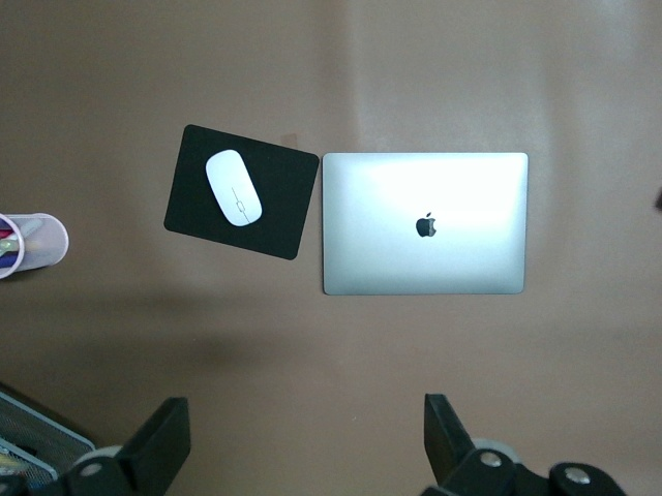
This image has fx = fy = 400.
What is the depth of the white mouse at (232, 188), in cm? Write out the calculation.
True size ≈ 11.1 cm
Edges: (218, 153), (247, 223)
Apparent size = √((247 − 218)² + (223 − 153)²) = 76 px
Distance from the camera = focal length × true size ÷ apparent size = 400 × 11.1 ÷ 76 = 58.4 cm
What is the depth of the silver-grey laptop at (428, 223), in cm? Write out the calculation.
True size ≈ 30.1 cm
Edges: (323, 223), (524, 223)
Apparent size = 524 − 323 = 201 px
Distance from the camera = focal length × true size ÷ apparent size = 400 × 30.1 ÷ 201 = 59.9 cm
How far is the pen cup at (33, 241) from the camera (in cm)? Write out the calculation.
True size ≈ 7.9 cm
Edges: (33, 214), (34, 268)
Apparent size = √((34 − 33)² + (268 − 214)²) = 54 px
Distance from the camera = focal length × true size ÷ apparent size = 400 × 7.9 ÷ 54 = 58.5 cm
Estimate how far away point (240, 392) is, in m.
0.63
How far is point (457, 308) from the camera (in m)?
0.61
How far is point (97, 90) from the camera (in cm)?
59.0
